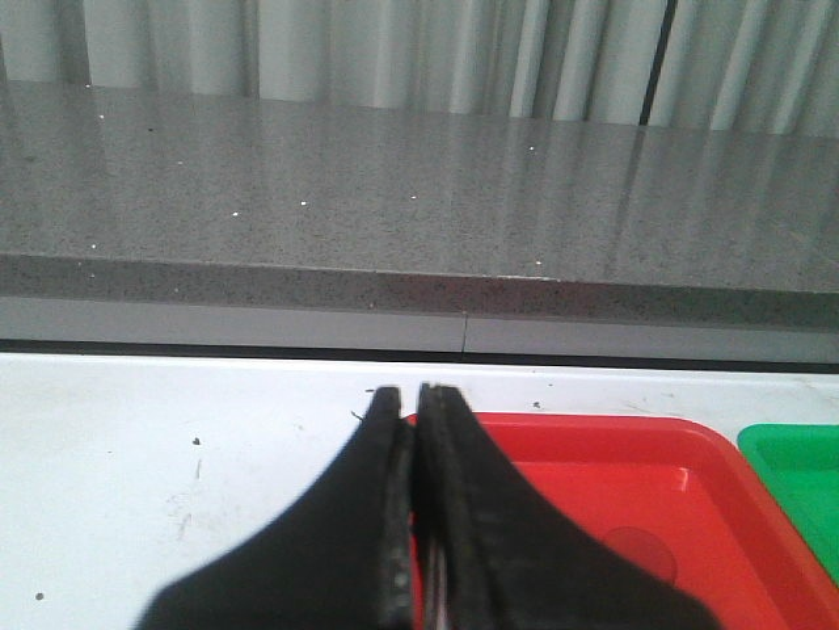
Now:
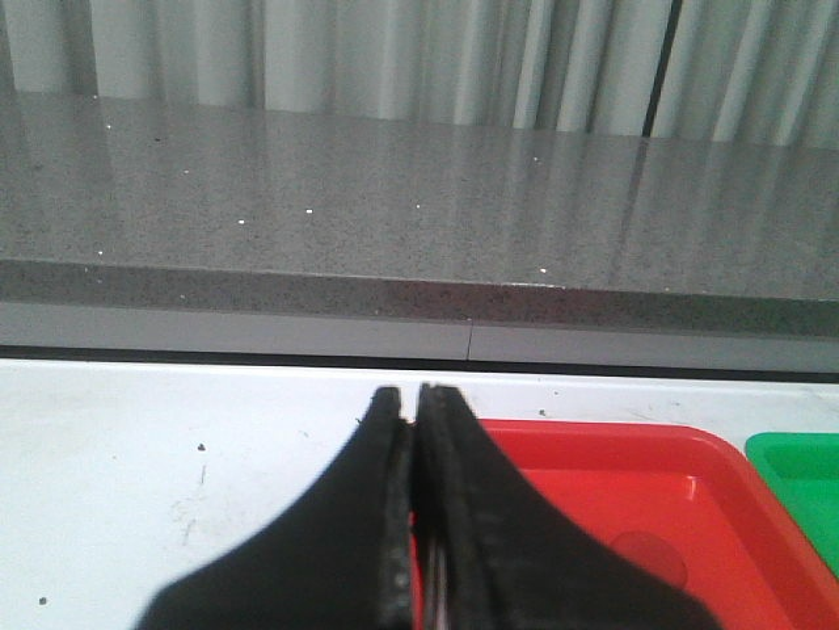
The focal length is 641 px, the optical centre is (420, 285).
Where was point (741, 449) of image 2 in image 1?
[733, 441]
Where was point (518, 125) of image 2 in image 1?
[515, 114]
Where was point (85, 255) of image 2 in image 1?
[78, 248]
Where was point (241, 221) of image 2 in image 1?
[235, 213]
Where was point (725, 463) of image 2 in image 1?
[717, 456]
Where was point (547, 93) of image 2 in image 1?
[543, 82]
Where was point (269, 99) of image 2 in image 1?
[263, 88]
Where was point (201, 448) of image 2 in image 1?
[196, 442]
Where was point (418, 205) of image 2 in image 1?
[414, 196]
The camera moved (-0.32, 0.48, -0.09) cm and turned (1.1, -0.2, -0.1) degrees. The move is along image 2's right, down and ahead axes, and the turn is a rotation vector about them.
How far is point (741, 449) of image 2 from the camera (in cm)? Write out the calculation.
Match in image 1: (733, 441)
Lens distortion: small
With the camera's turn undone = (733, 441) rotated by (-1.1, 0.2, 0.1) degrees = (737, 455)
Disparity in y = 455 - 449 = 6 px, too small to triangulate
Depth by eye ≈ 53.8 cm
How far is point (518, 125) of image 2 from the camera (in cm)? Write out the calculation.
Match in image 1: (515, 114)
Lens distortion: small
With the camera's turn undone = (515, 114) rotated by (-1.1, 0.2, 0.1) degrees = (517, 127)
Disparity in y = 127 - 125 = 2 px, too small to triangulate
Depth by eye ≈ 117.9 cm
